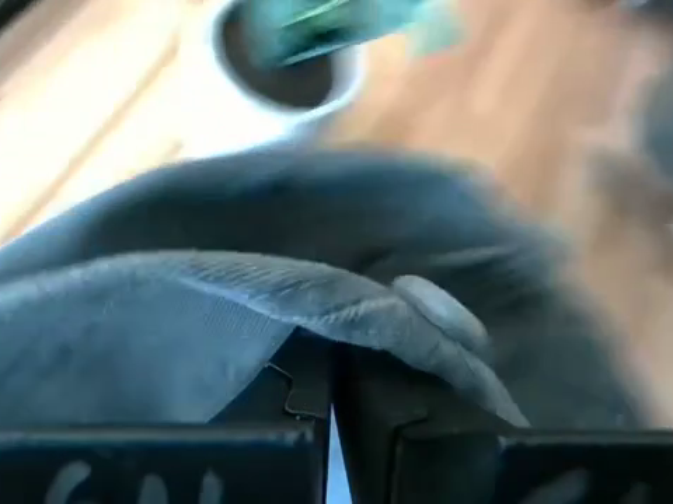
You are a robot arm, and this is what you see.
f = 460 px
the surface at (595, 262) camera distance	15.2 inches
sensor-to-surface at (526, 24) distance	17.5 inches
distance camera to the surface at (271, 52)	9.8 inches
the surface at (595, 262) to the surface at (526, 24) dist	9.2 inches
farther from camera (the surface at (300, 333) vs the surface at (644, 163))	the surface at (644, 163)
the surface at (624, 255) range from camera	15.7 inches
